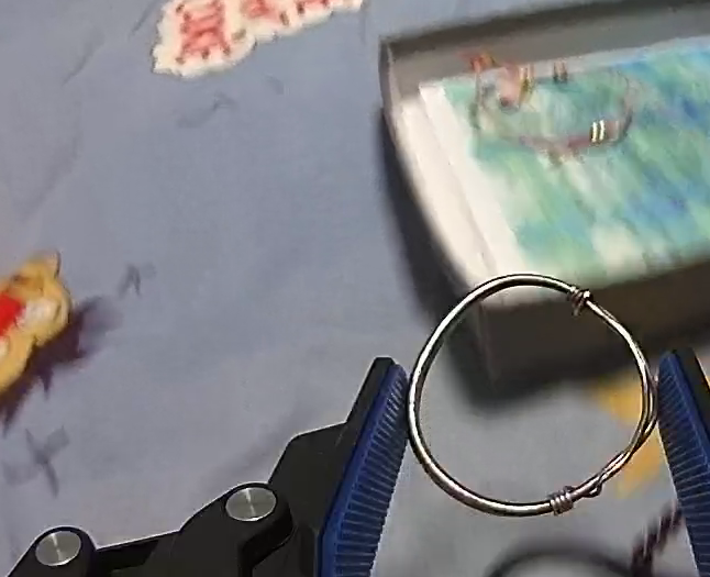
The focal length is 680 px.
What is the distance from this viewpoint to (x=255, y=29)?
1.340 ft

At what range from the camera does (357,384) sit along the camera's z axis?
20.2cm

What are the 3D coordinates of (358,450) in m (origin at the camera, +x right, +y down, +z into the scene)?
(0.000, 0.024, 0.099)

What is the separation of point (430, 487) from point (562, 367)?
5.2 cm

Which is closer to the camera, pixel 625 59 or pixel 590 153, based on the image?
pixel 590 153

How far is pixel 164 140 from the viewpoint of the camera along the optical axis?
33.1 cm

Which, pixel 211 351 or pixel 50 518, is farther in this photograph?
pixel 211 351

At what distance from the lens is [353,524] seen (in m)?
0.089

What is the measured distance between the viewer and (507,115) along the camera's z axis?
294 mm

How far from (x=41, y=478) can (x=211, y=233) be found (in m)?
0.125

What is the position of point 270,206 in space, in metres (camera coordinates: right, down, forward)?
(-0.035, -0.033, 0.280)

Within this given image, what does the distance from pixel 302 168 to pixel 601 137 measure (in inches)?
5.15

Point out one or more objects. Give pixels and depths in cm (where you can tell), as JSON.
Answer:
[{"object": "silver wire bangle", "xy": [505, 288]}, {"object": "blue cartoon-print cover", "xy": [98, 140], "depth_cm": 34.2}]

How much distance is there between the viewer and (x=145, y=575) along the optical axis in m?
0.081

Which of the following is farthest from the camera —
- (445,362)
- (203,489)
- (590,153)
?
(590,153)

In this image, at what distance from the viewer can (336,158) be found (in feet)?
0.968

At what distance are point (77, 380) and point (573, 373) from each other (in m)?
0.162

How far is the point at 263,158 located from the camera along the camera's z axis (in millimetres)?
305
